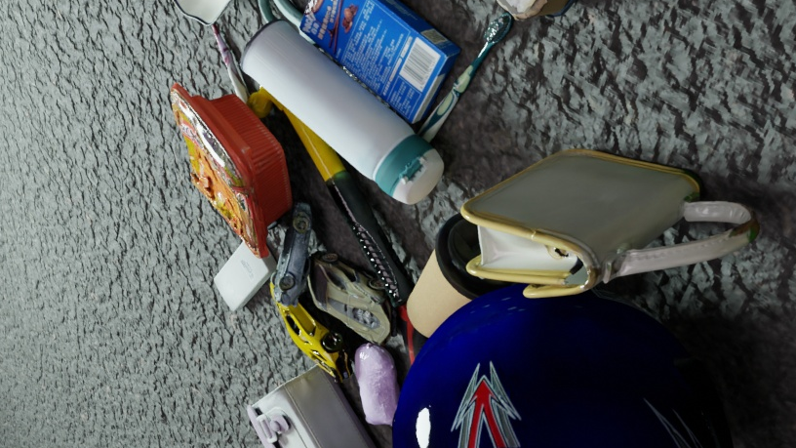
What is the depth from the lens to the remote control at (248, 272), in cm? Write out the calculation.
Opposite edges: (272, 255), (229, 308)
Real size parallel to the image plane ≈ 9.0 cm
Size in the image = √((272 - 229)² + (308 - 255)²) = 68 px
Focal length ≈ 900 px
Distance from the camera = focal length × real size / size in the image = 900 × 9.0 / 68 = 119.1 cm
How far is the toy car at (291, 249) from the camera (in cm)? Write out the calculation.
Opposite edges: (297, 203), (287, 306)
Real size parallel to the image plane ≈ 11.9 cm
Size in the image = √((297 - 287)² + (306 - 203)²) = 103 px
Distance from the camera = focal length × real size / size in the image = 900 × 11.9 / 103 = 104.0 cm
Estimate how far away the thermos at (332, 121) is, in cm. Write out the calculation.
Opposite edges: (252, 37), (433, 189)
Real size parallel to the image plane ≈ 22.9 cm
Size in the image = √((433 - 252)² + (189 - 37)²) = 236 px
Distance from the camera = focal length × real size / size in the image = 900 × 22.9 / 236 = 87.3 cm
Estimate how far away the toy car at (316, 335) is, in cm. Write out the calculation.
Opposite edges: (275, 305), (349, 367)
Real size parallel to the image plane ≈ 11.4 cm
Size in the image = √((349 - 275)² + (367 - 305)²) = 97 px
Distance from the camera = focal length × real size / size in the image = 900 × 11.4 / 97 = 105.8 cm
